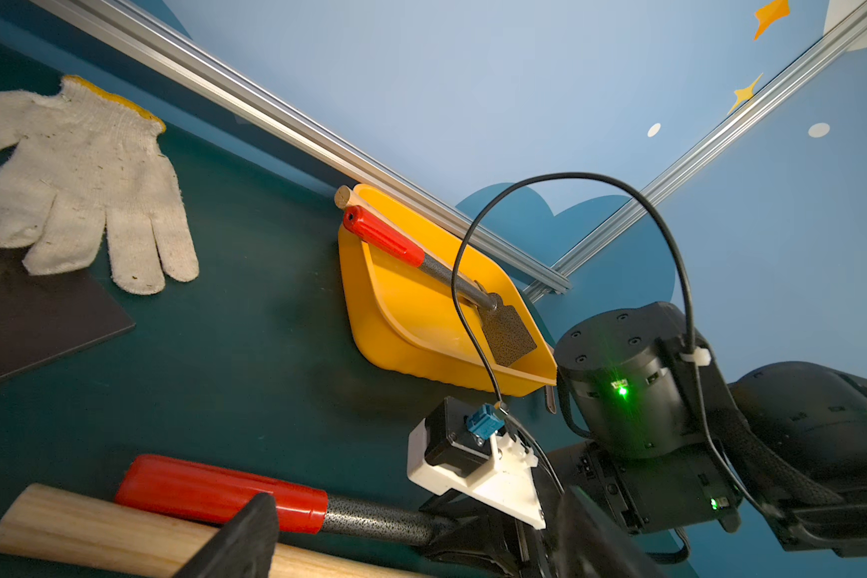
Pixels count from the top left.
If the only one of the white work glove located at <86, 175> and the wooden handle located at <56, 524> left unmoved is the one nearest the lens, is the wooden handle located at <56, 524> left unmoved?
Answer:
yes
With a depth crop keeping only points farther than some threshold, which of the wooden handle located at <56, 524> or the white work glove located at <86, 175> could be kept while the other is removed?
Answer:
the white work glove
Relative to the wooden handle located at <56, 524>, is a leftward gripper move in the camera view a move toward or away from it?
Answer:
toward
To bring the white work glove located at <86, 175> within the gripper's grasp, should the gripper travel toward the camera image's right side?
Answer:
no
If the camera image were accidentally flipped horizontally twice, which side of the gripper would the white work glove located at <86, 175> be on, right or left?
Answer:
left
